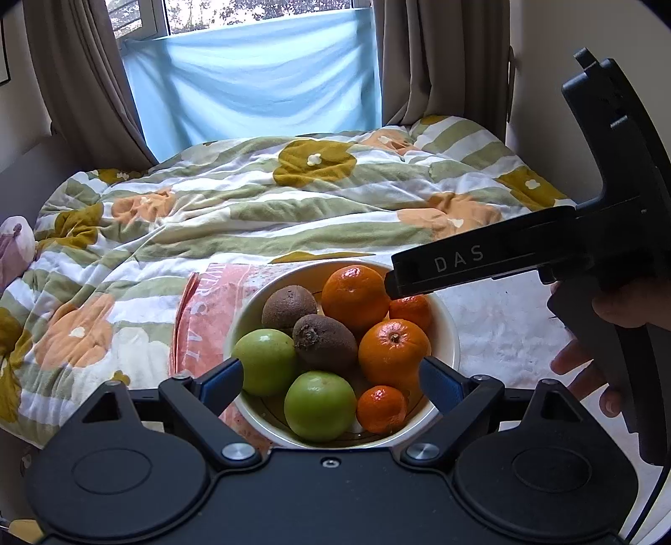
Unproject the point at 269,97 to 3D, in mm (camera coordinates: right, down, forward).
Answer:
(-282, -890, 1227)

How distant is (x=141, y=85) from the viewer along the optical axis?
1.042 metres

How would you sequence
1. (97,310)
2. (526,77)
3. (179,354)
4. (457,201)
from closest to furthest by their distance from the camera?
1. (179,354)
2. (97,310)
3. (457,201)
4. (526,77)

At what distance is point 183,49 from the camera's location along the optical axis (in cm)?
97.7

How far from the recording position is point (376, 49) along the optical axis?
1.016 m

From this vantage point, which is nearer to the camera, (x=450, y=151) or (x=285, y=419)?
(x=285, y=419)

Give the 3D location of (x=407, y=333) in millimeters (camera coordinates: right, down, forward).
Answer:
(59, 33, 236)

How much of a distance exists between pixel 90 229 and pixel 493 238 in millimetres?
1048

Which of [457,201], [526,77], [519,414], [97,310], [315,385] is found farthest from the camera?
[526,77]

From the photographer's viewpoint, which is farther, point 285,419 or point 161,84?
point 161,84

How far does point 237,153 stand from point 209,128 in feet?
1.495

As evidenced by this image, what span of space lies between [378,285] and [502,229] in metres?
0.165

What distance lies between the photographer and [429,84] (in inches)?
38.69

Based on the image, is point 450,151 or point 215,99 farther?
point 215,99

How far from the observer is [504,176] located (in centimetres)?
86.9

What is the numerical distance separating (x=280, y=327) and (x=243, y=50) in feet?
4.564

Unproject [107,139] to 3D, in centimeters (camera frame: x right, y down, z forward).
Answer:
(-103.1, -69.9, 104.6)

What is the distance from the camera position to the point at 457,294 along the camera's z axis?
0.325 meters

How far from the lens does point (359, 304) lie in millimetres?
264

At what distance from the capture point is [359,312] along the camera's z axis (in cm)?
26.4

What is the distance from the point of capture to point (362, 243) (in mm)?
674

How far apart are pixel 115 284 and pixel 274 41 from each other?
1184mm

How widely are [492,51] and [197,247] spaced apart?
56.13 inches
